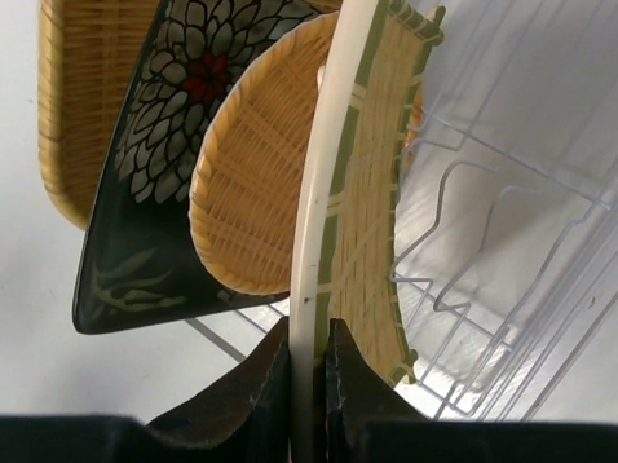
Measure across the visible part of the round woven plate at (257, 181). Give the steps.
Actual size: about 13.5 cm
Opposite edges: (230, 289), (274, 44)
Size in pixels = sqrt((274 - 230)^2 + (289 - 44)^2) = 249 px
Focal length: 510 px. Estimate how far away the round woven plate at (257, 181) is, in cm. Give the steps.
Distance from the camera = focal length * actual size / size in pixels = 510 * 13.5 / 249 = 27.7 cm
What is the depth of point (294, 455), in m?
0.117
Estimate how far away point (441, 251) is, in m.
0.376
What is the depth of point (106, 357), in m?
0.544
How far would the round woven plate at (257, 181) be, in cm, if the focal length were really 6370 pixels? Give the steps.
Distance from the camera = focal length * actual size / size in pixels = 6370 * 13.5 / 249 = 345.4 cm
